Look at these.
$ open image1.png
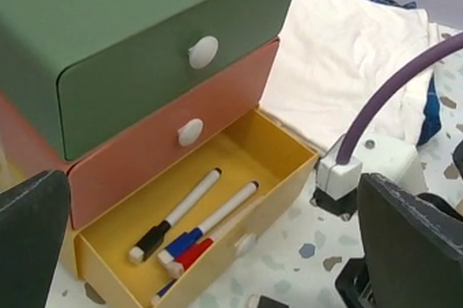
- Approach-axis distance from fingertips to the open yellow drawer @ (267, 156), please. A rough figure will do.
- approx. 20 centimeters
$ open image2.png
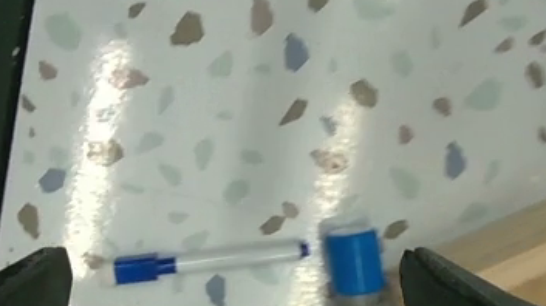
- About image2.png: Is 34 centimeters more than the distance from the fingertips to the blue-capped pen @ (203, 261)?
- yes
